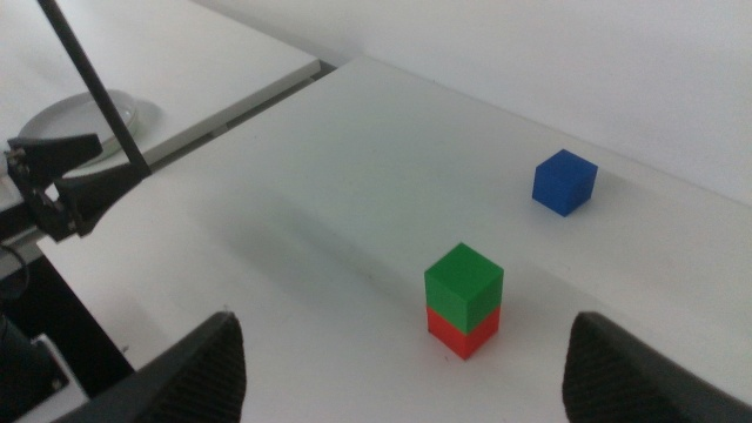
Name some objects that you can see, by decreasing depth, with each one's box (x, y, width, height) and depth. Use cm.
blue cube: [532, 149, 66, 67]; 60.1 cm
green cube: [424, 243, 79, 92]; 44.6 cm

